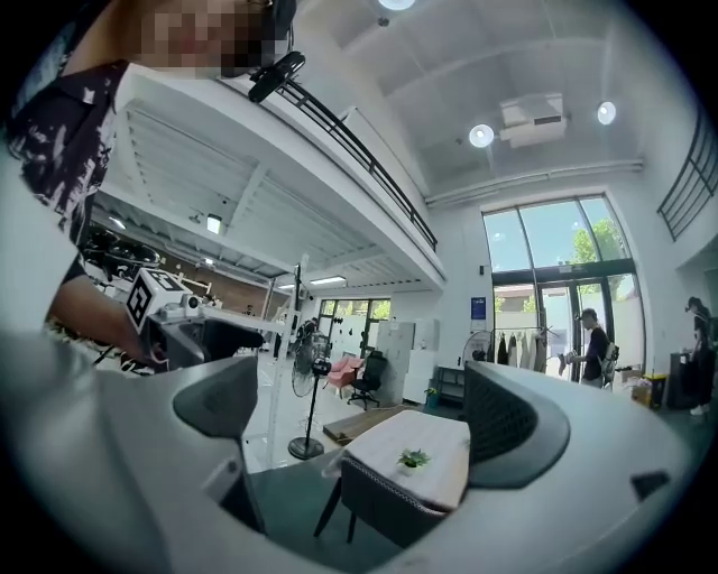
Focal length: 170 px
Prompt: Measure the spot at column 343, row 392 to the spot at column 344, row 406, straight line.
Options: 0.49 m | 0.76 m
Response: 0.76 m

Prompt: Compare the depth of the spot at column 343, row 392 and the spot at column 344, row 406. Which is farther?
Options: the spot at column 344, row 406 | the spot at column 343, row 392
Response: the spot at column 343, row 392

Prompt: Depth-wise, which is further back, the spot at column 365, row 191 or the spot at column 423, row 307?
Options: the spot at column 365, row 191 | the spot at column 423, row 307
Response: the spot at column 423, row 307

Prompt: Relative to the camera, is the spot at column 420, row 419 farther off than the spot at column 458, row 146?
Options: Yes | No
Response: No

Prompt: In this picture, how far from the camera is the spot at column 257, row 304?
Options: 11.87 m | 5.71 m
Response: 5.71 m

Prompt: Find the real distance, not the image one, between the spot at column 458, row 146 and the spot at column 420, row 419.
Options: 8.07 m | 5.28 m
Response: 5.28 m

